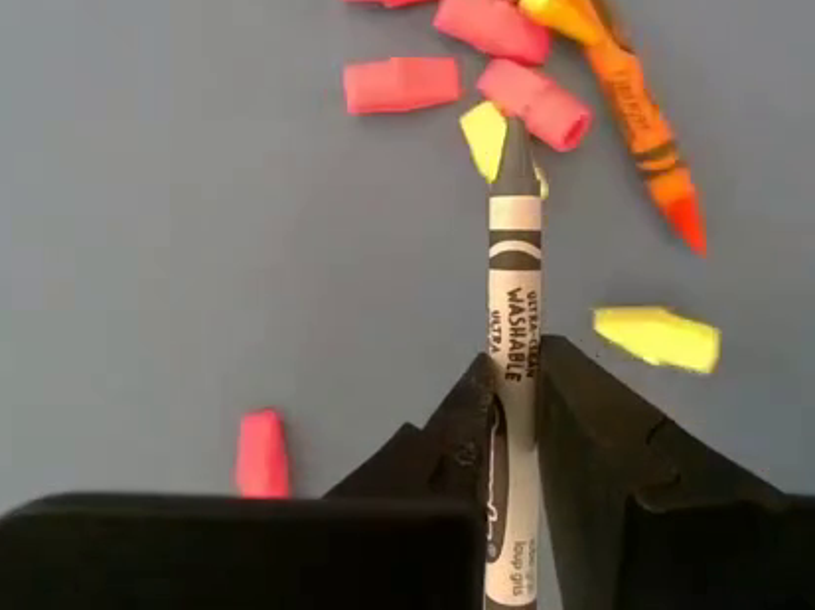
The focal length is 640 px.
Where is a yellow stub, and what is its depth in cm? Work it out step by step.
Pixel: (669, 340)
Opposite edges: (594, 323), (718, 348)
Span in pixels = √((718 - 594)² + (348 - 323)²) = 126 px
Actual span ≈ 2.5 cm
Depth = focal length · actual span / span in pixels = 640 · 2.5 / 126 = 12.7 cm
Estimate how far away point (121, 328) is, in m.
0.156
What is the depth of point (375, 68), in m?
0.134
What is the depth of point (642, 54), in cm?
13.5
